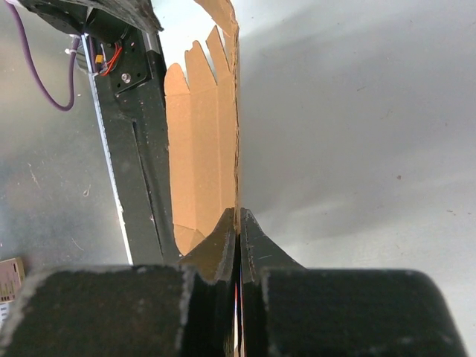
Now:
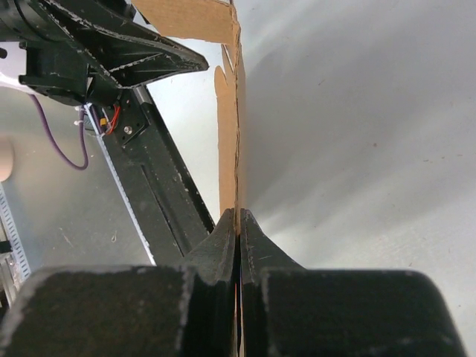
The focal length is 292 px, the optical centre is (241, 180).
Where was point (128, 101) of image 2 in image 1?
[133, 44]
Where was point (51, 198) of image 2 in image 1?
[24, 129]
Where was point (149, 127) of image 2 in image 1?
[150, 81]
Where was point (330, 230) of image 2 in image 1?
[321, 253]
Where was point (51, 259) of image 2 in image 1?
[13, 195]
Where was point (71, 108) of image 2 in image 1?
[63, 35]
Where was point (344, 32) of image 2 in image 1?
[404, 38]
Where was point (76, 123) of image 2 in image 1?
[68, 51]
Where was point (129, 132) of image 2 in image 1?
[127, 80]
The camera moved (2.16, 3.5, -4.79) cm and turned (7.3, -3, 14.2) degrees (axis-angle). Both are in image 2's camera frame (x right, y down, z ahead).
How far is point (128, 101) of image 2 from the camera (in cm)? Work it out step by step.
In image 1: (133, 44)
Lens distortion: small
With the camera's turn undone = (133, 44) rotated by (-7.3, 3, -14.2) degrees = (131, 115)
Parallax in y = 115 - 101 = 14 px
Pixels from centre = 115 - 180 = -65 px
Depth = (focal length · move down - pixels from centre · move ahead) / parallax = (292 · 3.5 - (-65) · (-4.79)) / 14 = (1022 - 311.35) / 14 = 710.65 / 14 = 50.8 cm
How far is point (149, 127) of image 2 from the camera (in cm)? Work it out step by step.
In image 1: (150, 81)
Lens distortion: small
With the camera's turn undone = (150, 81) rotated by (-7.3, 3, -14.2) degrees = (153, 144)
Parallax in y = 144 - 127 = 17 px
Pixels from centre = 144 - 180 = -36 px
Depth = (focal length · move down - pixels from centre · move ahead) / parallax = (292 · 3.5 - (-36) · (-4.79)) / 17 = (1022 - 172.44) / 17 = 849.56 / 17 = 50.0 cm
